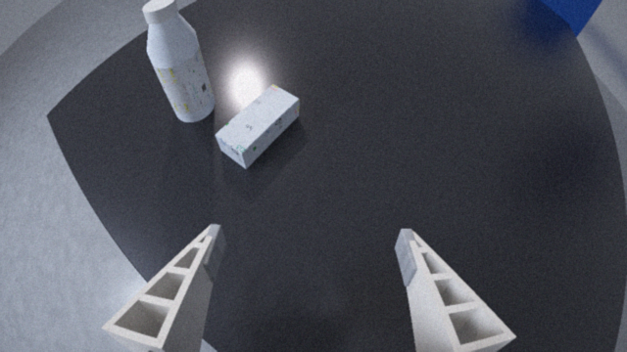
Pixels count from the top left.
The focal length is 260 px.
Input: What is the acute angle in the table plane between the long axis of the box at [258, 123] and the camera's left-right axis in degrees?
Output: 54
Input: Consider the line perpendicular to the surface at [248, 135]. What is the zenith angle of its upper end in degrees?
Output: 0
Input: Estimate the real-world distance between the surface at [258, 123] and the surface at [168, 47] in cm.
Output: 11.0
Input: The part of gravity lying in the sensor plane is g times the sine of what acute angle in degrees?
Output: 27
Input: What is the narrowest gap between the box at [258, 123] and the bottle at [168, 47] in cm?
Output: 4.8
